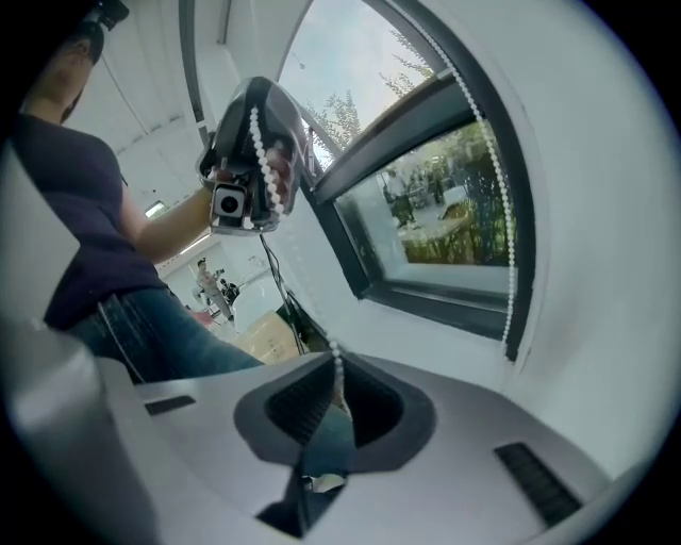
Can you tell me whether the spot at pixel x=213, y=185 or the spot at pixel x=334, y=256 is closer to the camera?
spot at pixel x=213, y=185
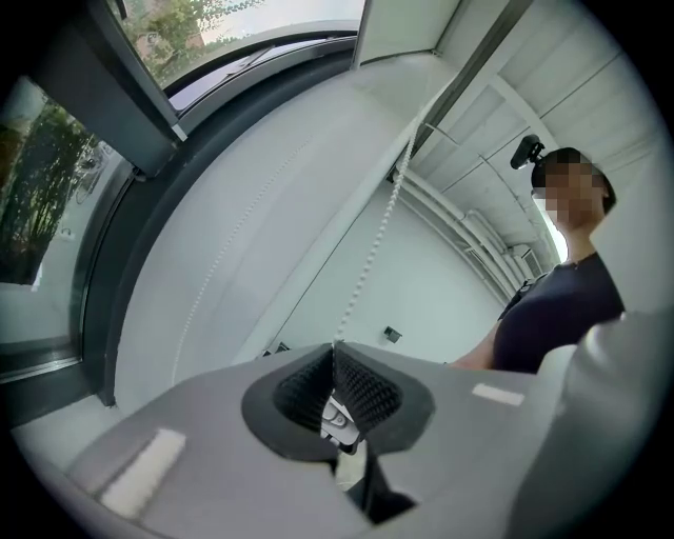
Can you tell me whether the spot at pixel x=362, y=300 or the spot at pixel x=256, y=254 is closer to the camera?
spot at pixel x=256, y=254
